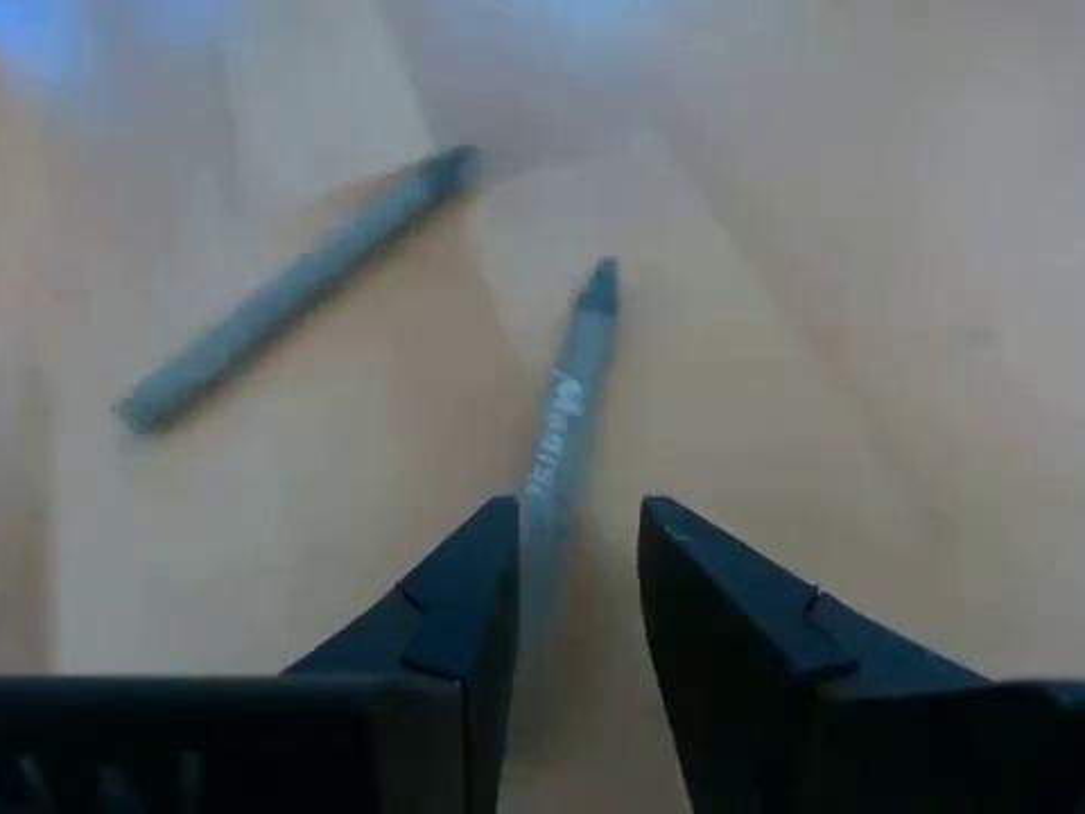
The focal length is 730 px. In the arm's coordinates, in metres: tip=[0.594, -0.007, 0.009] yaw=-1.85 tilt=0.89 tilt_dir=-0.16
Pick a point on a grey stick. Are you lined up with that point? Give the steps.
Grey stick: at (541, 480)
Going straight down, the gripper lands at: (569, 542)
Offset right in the picture: about -0.004 m
Offset up in the picture: about 0.009 m
Picture right, in the arm's axes = (cos(yaw), sin(yaw)) = (cos(-1.85), sin(-1.85)) = (-0.276, -0.961)
Picture up, in the arm's axes = (-sin(yaw), cos(yaw)) = (0.961, -0.276)
Move = offset right * picture right + offset up * picture up = -0.004 * (-0.276, -0.961) + 0.009 * (0.961, -0.276) = (0.010, 0.001) m
New position = tip + move = (0.594, -0.007) + (0.010, 0.001) = (0.604, -0.006) m
Distance to move = sqrt(0.010^2 + 0.001^2) = 0.010 m
Lined up (within 0.02 m)? 0.010 < 0.02, so yes
